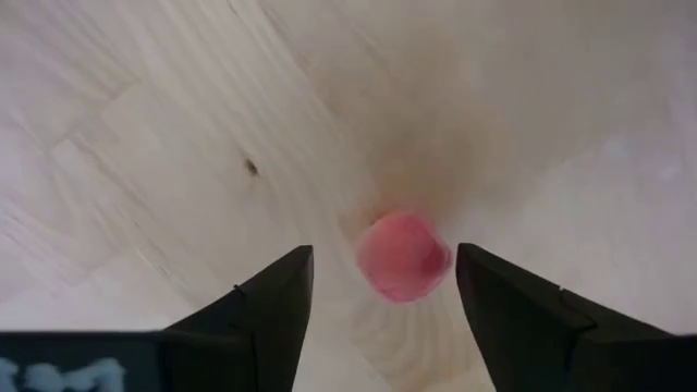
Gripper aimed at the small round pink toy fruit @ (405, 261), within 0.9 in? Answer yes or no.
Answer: yes
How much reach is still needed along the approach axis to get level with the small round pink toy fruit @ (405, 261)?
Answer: approx. 0.006 m
